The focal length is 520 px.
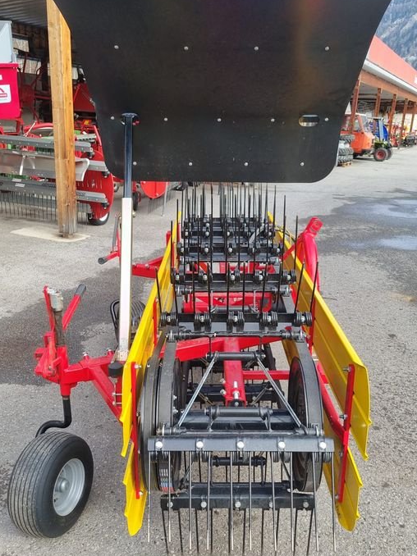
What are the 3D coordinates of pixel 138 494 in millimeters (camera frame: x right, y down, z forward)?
(-274, 846, 1991)

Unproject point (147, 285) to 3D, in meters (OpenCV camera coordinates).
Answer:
(-0.67, 0.09, 5.75)

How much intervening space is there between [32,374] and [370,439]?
2.34m

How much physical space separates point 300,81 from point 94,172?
636 cm

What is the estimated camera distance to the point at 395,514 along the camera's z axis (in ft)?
8.00

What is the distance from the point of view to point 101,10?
2.02 meters

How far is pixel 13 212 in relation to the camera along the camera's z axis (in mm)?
9328

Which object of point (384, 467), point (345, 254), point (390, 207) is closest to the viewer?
point (384, 467)

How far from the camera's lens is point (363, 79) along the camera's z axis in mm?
20989

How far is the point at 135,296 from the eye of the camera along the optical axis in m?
5.39

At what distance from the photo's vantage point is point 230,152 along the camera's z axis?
8.75 ft

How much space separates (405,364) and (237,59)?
2817 mm

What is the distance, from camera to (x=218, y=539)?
2263mm

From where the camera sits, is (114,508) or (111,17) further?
(114,508)

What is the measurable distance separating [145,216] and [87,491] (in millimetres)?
7522

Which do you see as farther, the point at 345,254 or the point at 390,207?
the point at 390,207

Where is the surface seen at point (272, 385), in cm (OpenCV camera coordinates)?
(28, 47, 228)

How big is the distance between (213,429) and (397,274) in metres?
5.16

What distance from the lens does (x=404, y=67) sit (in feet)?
98.2

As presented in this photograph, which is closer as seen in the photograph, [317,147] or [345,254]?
[317,147]

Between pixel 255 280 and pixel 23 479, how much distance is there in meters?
1.72

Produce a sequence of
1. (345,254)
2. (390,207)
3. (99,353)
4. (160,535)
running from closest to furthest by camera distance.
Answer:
(160,535), (99,353), (345,254), (390,207)

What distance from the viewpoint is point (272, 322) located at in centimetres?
258
